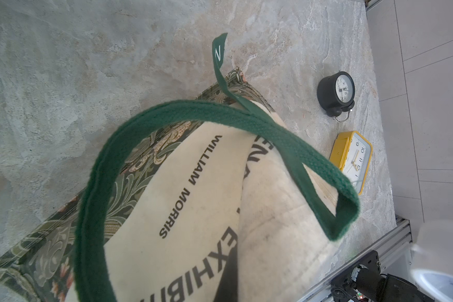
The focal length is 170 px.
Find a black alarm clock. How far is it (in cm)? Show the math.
Location: (335, 86)
Opposite edges: (318, 101), (354, 87)
Span in pixels = sqrt((354 - 318)^2 + (101 - 87)^2) = 39 px
True span ≈ 9.8 cm
Distance from the camera = focal length * true span / span in pixels = 170 * 9.8 / 39 = 42.7 cm
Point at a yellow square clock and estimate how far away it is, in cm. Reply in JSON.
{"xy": [353, 148], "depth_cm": 47.8}
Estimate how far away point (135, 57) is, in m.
0.286
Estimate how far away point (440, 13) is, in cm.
45.5
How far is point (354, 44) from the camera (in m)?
0.534
